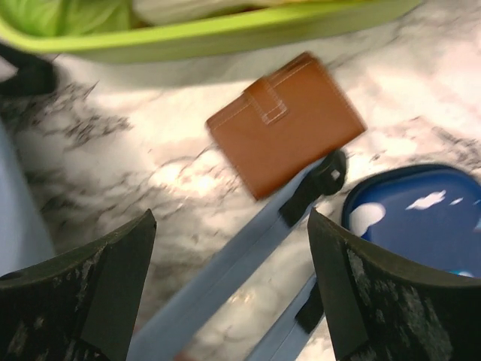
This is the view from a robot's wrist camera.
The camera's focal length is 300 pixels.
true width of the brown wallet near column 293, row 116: 10cm
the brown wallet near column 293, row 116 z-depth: 23cm
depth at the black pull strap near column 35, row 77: 27cm
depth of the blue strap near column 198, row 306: 19cm
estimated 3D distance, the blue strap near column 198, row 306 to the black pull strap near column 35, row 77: 26cm
